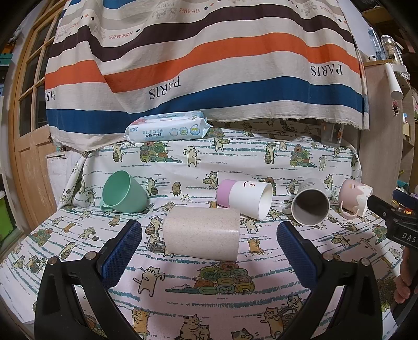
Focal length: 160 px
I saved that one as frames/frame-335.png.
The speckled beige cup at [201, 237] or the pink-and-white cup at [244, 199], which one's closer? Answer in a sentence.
The speckled beige cup is nearer the lens.
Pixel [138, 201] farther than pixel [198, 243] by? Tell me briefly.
Roughly 0.147 m farther from the camera.
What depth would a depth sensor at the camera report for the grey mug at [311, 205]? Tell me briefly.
Roughly 0.334 m.
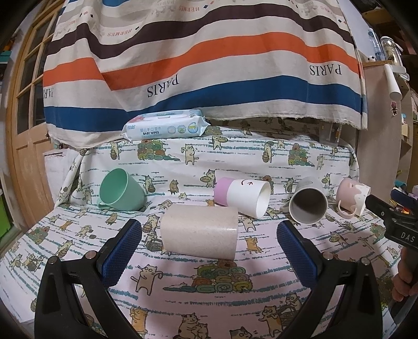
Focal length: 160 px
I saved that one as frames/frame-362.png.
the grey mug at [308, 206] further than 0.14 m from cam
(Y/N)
Y
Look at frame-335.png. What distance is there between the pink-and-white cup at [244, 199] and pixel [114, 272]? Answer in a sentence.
They're about 0.268 m apart.
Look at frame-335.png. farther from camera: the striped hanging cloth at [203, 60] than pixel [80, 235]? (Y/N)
Y
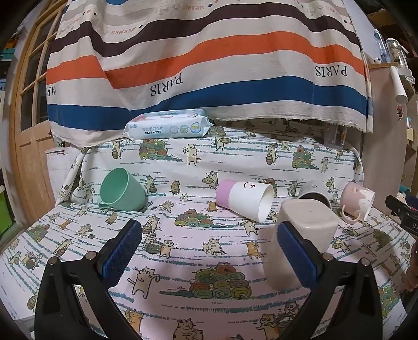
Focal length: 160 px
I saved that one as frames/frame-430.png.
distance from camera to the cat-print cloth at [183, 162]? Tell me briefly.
Estimated at 0.379 m.
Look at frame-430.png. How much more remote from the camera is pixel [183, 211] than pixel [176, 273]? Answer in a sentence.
Depth difference is 0.156 m.
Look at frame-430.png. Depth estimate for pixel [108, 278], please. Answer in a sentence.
It's 0.057 m away.
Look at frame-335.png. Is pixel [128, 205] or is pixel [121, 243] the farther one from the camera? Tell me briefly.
pixel [128, 205]
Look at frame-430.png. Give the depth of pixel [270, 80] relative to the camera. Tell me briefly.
Looks like 0.344 m.
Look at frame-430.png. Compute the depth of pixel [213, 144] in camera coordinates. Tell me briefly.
Looks like 0.370 m.
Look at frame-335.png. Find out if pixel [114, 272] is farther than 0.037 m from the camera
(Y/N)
Y
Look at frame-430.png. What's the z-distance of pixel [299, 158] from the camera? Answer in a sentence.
I'd estimate 0.387 m.
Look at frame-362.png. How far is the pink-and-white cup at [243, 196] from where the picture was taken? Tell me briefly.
Somewhere near 0.302 m.
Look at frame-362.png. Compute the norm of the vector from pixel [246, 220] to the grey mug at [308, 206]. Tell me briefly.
~0.172 m
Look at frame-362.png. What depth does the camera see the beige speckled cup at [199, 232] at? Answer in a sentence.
It's roughly 0.195 m from the lens.
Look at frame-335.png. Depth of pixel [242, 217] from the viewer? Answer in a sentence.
It's about 0.327 m away.
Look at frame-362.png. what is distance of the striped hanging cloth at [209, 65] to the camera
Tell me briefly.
Looks like 0.364 m.
